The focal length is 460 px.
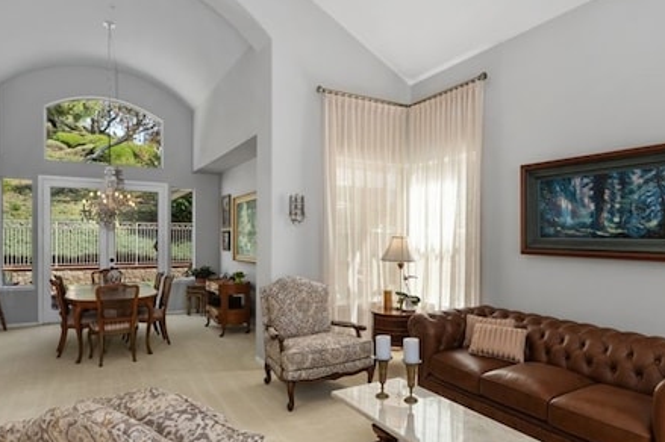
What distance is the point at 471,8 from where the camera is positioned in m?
4.38

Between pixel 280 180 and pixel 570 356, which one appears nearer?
pixel 570 356

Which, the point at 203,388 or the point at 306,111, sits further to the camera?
the point at 306,111

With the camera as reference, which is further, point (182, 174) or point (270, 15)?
point (182, 174)

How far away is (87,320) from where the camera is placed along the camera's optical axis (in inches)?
222

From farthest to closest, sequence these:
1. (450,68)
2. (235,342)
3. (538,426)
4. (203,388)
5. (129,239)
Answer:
(129,239)
(235,342)
(450,68)
(203,388)
(538,426)

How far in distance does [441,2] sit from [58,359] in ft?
18.9

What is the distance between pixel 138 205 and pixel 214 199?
1.33 metres

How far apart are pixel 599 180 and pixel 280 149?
10.3ft

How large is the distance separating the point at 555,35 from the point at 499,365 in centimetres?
291

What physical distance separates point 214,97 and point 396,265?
4161mm

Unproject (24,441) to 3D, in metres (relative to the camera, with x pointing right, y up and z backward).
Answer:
(-0.89, -0.65, -1.38)

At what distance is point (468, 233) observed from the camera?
4657 millimetres

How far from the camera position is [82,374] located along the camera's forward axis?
4906 mm

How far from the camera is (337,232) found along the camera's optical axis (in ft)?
17.1

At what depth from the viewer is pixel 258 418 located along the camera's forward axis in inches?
142

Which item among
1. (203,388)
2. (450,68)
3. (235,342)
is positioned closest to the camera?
(203,388)

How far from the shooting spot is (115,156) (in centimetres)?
848

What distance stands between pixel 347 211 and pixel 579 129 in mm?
2554

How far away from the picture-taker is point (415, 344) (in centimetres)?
261

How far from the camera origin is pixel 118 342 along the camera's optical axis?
6378mm

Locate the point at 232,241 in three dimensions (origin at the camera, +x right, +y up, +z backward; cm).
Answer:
(-173, -37, -815)

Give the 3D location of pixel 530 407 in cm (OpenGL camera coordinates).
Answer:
(128, -121, -278)
